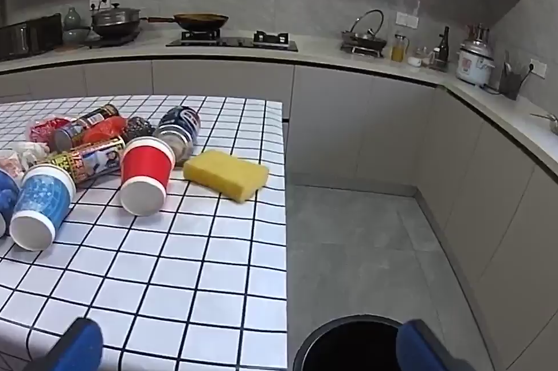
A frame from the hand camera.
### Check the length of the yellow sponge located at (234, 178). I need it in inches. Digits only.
4.0

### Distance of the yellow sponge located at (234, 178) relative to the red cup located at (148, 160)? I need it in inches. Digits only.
4.2

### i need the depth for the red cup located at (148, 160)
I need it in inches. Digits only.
15.2

